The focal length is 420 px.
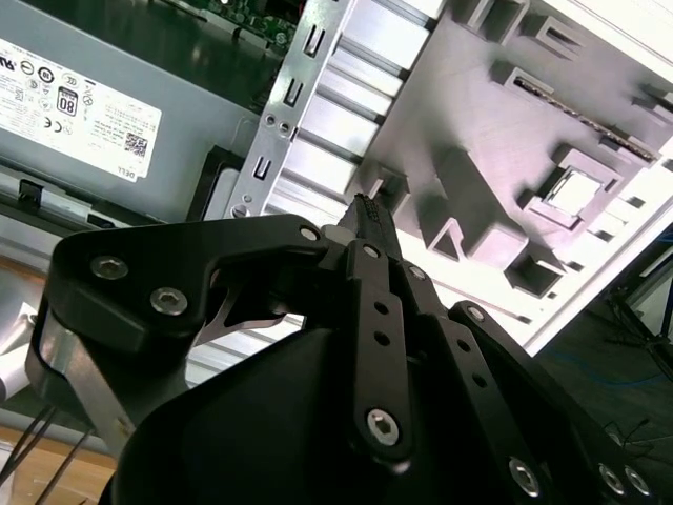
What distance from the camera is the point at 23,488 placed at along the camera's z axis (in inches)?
35.44

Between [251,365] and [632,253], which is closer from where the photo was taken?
[251,365]

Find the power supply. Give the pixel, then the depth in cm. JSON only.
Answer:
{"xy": [95, 116], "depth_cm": 19.7}

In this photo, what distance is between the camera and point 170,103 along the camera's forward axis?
193 millimetres

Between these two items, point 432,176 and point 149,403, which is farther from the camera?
point 432,176

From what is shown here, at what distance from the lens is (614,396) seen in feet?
5.82

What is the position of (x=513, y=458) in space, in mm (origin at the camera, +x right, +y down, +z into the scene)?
(30, 35, 69)

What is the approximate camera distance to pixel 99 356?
0.242 feet

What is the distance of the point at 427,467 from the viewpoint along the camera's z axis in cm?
7.0

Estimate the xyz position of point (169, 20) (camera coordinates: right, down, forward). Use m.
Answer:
(-0.120, -0.165, 0.298)

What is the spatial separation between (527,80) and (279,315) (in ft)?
0.92

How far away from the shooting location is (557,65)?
31.6 cm

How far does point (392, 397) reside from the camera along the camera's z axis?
73 millimetres

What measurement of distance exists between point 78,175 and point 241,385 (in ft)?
0.64

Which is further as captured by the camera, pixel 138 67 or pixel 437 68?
pixel 437 68

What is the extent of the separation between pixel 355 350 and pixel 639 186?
40.8 centimetres

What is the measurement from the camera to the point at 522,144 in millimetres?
350

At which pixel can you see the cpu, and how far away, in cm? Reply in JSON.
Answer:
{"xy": [574, 193], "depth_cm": 35.8}

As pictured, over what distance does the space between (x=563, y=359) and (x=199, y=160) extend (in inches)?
71.58
